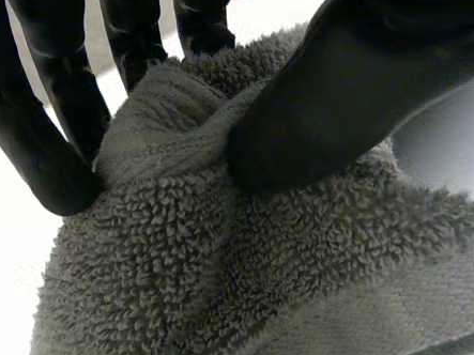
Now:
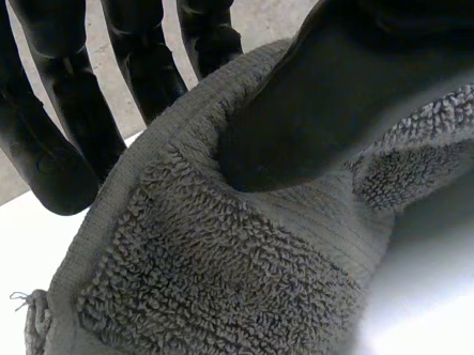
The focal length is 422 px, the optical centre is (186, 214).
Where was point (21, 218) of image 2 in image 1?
out of view
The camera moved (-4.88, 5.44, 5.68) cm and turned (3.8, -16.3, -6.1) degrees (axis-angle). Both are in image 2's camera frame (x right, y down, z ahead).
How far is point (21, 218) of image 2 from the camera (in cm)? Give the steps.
Match in image 1: out of view, so can't triangulate
Estimated depth ~ 58.6 cm
